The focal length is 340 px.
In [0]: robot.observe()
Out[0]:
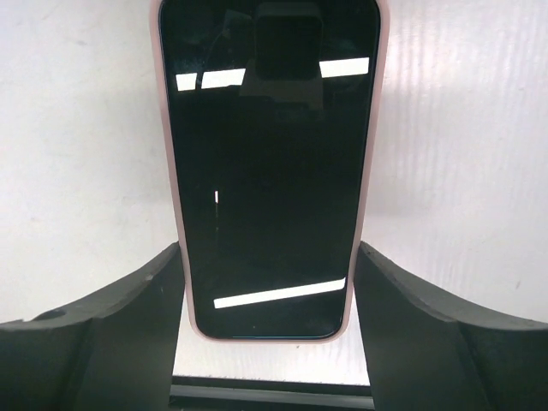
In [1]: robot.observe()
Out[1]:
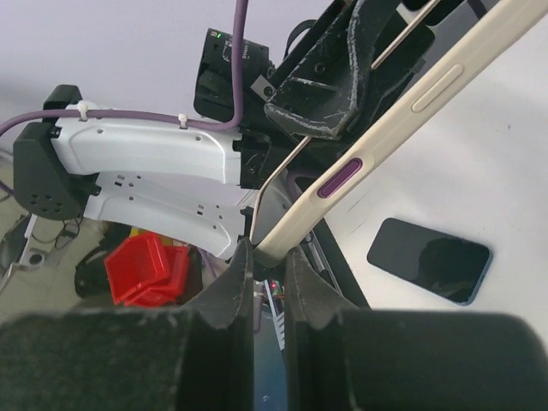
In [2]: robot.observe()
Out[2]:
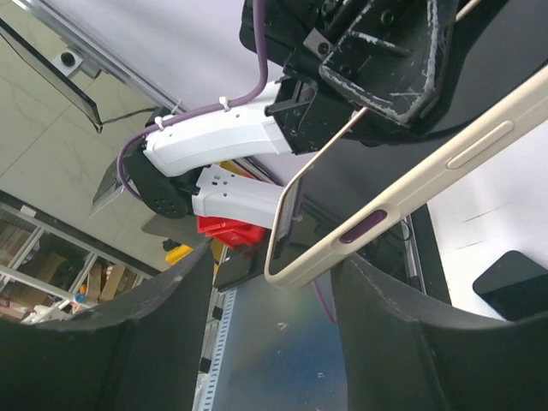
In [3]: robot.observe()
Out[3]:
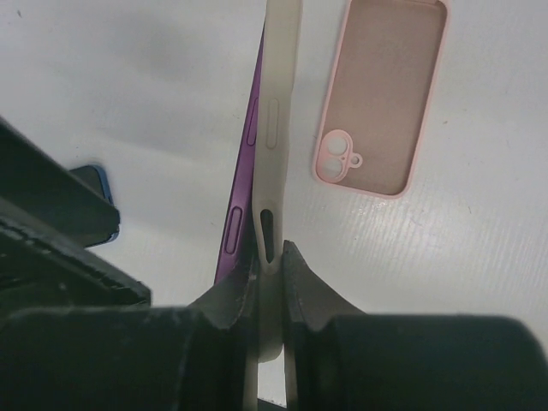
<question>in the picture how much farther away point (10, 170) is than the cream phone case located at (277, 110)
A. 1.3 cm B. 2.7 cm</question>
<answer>B</answer>
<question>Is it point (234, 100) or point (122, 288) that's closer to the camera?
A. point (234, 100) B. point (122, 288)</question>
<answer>B</answer>
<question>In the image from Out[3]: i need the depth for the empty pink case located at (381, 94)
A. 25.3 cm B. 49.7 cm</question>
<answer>A</answer>
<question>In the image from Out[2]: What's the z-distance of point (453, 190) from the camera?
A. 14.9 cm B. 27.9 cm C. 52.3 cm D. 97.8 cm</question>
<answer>C</answer>
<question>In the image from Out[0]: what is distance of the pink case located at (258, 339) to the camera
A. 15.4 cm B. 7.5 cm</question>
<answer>A</answer>
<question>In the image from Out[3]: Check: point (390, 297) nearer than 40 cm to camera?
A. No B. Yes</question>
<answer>B</answer>
